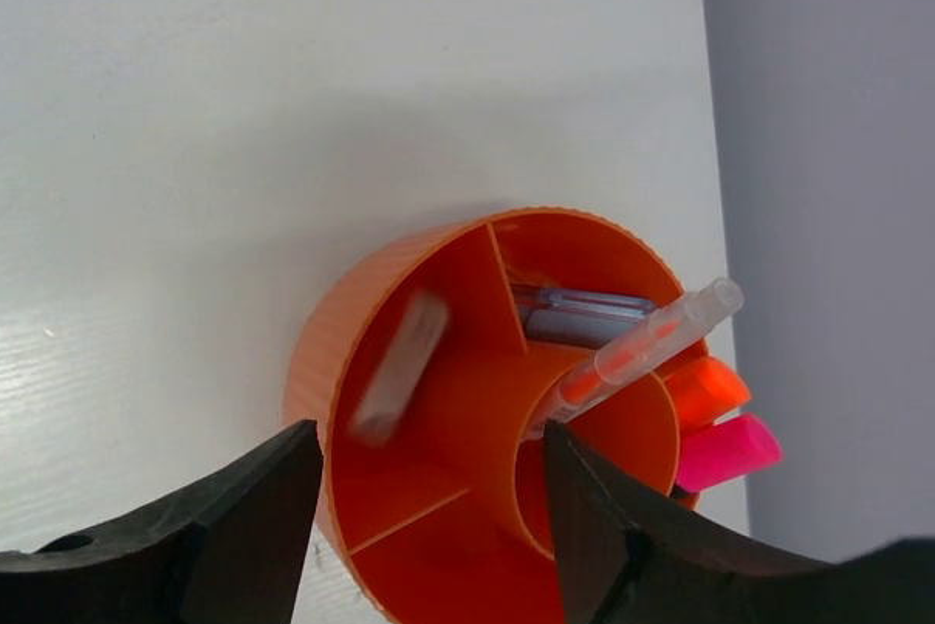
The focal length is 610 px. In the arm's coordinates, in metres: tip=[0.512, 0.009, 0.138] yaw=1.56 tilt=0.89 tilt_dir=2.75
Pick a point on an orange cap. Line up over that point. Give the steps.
Orange cap: pixel (706, 389)
Going straight down, the gripper lands at: (362, 403)
Error right in the picture ≈ 0.111 m
Error up in the picture ≈ 0.004 m
Picture right, in the arm's axes = (cos(yaw), sin(yaw)) = (cos(1.56), sin(1.56)) = (0.011, 1.000)
Picture up, in the arm's axes = (-sin(yaw), cos(yaw)) = (-1.000, 0.011)
Move = error right × picture right + error up × picture up = 0.111 × (0.011, 1.000) + 0.004 × (-1.000, 0.011) = (-0.003, 0.111) m
New position = tip + move = (0.512, 0.009) + (-0.003, 0.111) = (0.509, 0.120) m
Distance to move = √((-0.003)² + 0.111²) = 0.111 m
Lined up before the move (within 0.02 m)? 0.111 ≥ 0.02, so no
